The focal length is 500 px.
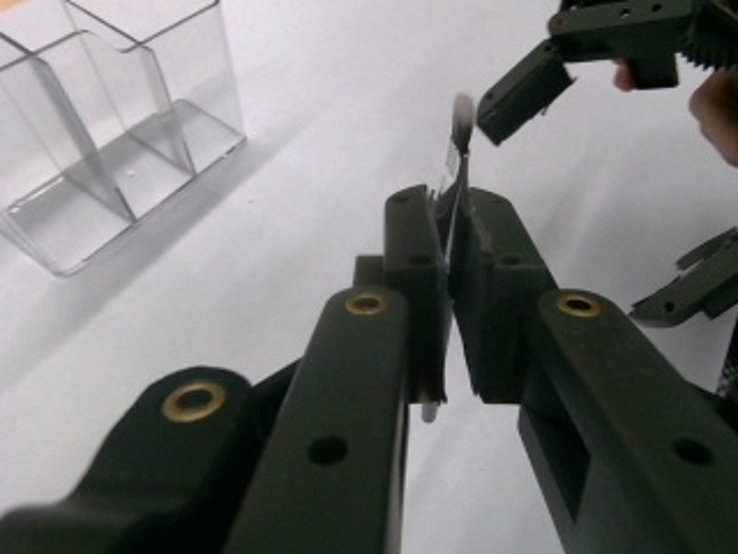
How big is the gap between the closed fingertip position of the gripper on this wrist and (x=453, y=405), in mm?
138

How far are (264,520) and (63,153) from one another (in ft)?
0.708

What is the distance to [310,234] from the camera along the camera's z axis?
0.275 metres

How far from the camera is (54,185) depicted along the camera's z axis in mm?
221

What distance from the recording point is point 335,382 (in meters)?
0.065

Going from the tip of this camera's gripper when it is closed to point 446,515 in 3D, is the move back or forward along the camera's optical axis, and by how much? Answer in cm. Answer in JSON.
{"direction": "forward", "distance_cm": 9.5}

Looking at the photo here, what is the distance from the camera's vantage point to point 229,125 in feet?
0.957

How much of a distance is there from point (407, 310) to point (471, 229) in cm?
2.9

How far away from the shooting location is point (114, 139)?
23.1 centimetres

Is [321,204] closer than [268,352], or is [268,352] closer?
[268,352]

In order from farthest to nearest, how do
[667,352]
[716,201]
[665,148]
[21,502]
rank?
[665,148] > [716,201] > [667,352] > [21,502]

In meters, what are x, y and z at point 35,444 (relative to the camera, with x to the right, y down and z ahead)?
(-0.133, 0.067, 0.214)

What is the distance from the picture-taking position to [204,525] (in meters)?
0.054

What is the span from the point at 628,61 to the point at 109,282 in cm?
25.3

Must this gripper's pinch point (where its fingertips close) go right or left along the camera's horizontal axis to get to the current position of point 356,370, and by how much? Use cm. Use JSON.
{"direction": "left", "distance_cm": 1.6}

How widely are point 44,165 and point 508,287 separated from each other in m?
0.204

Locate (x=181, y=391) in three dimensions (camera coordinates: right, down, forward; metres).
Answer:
(-0.024, 0.015, 0.067)

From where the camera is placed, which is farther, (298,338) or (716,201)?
(716,201)

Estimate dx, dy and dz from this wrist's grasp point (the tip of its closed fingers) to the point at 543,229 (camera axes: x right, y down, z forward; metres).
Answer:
(0.087, -0.023, 0.177)

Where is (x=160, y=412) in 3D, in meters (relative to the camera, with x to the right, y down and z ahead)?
(-0.025, 0.017, 0.063)

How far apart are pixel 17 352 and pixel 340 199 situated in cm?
16.8

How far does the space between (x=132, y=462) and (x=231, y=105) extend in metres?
0.259

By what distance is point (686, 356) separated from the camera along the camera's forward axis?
0.244 metres

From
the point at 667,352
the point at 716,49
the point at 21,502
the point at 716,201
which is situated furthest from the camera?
the point at 716,201

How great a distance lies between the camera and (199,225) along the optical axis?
0.275 metres

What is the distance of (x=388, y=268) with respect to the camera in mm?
90

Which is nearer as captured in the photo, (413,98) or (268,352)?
(268,352)
